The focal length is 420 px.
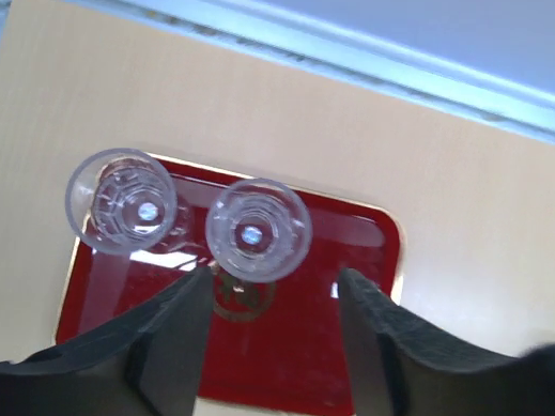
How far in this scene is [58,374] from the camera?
5.7 cm

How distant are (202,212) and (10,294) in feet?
0.498

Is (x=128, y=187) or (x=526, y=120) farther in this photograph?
(x=526, y=120)

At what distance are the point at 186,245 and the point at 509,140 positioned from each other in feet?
0.955

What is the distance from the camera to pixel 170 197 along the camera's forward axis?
0.280 m

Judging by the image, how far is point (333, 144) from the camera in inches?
13.64

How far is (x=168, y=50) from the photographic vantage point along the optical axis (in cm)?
34.1

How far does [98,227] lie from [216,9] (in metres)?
0.206

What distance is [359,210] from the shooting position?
1.093 feet

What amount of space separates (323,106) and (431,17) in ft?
0.349

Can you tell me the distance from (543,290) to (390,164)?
17.5 centimetres

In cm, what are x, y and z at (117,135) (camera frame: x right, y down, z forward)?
(-12.4, -5.6, 32.9)

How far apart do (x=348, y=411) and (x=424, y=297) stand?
0.110 metres

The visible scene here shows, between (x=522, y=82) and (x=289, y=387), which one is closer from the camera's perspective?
(x=289, y=387)

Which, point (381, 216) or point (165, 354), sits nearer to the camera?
point (165, 354)

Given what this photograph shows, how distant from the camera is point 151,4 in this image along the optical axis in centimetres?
35.0

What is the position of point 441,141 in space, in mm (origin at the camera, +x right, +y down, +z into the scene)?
(140, -57, 357)

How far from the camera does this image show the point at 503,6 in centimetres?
29.7

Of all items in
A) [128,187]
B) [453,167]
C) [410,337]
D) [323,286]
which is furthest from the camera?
[453,167]

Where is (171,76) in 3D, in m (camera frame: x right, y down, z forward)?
(-0.084, -0.104, 0.339)

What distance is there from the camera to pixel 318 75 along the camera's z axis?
0.351 meters

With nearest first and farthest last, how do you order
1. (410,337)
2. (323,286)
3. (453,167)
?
(410,337)
(323,286)
(453,167)

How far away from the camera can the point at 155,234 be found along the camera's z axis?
11.67 inches
